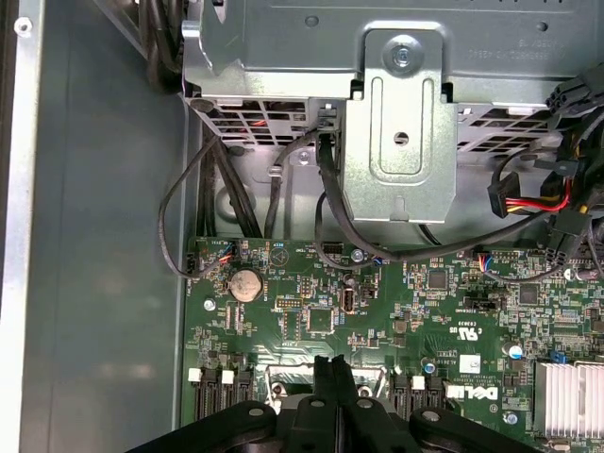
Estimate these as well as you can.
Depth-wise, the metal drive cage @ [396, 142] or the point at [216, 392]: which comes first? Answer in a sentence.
Comparing the metal drive cage @ [396, 142] and the point at [216, 392], the smaller distance from the camera belongs to the metal drive cage @ [396, 142].

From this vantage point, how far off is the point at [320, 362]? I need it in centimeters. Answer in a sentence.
The estimated depth of the point at [320, 362] from the camera is 15.2 cm.

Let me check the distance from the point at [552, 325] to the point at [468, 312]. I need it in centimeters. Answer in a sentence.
The actual distance between the point at [552, 325] and the point at [468, 312] is close to 5.5 cm.

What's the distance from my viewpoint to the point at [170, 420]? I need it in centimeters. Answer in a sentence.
The point at [170, 420] has a depth from the camera of 23.4 cm.

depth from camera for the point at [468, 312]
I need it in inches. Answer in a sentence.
Measured from the camera, the point at [468, 312] is 9.5 in away.

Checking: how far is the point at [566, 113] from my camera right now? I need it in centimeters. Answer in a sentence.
From the lens, the point at [566, 113] is about 16.2 cm away.

